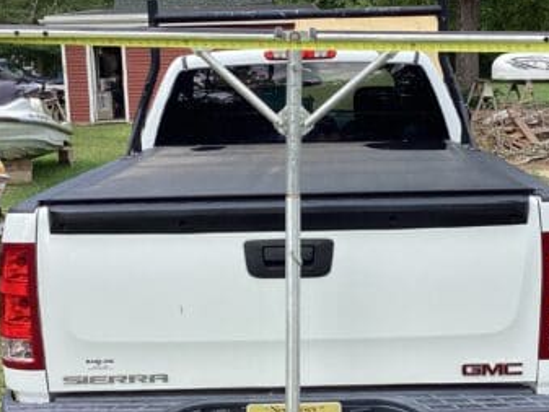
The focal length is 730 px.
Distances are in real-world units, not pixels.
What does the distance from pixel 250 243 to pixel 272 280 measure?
14cm

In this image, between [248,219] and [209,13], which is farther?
[209,13]

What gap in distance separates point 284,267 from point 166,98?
2.35m

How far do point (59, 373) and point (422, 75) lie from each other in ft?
9.02

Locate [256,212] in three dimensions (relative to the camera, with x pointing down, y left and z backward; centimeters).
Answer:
(2, 6, -234)

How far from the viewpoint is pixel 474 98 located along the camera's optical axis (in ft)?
55.9

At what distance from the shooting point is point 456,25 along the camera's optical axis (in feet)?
64.7

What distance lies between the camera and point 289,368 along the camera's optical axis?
2183 millimetres

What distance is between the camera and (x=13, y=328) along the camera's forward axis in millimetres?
2490

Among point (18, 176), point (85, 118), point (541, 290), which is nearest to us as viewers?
point (541, 290)

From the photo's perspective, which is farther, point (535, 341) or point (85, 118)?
point (85, 118)

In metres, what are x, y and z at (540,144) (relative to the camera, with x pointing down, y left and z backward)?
(-1.08, -4.66, -12.53)

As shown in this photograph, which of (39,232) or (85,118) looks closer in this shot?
(39,232)

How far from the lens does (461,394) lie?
7.88 feet

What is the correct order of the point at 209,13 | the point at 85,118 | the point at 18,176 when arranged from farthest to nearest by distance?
the point at 85,118
the point at 18,176
the point at 209,13

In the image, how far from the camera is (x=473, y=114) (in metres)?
14.5

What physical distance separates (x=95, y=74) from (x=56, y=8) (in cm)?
724

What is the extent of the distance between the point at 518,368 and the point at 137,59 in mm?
21492

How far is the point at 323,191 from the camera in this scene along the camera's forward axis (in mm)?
2428

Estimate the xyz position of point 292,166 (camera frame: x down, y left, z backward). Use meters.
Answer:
(-0.11, -0.05, -2.11)

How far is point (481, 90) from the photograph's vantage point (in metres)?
16.5

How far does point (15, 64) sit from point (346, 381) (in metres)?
40.0

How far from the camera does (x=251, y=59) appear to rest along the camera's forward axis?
14.7 feet
